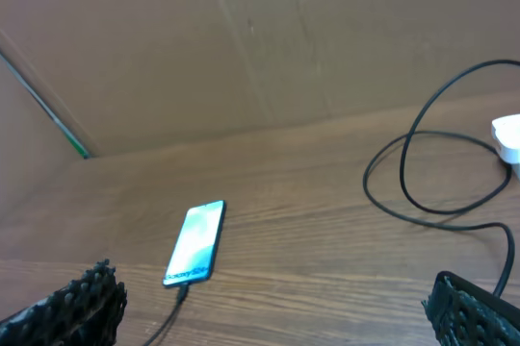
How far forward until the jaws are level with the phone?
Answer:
approx. 284 mm
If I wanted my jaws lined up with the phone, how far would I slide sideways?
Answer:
left: 133 mm
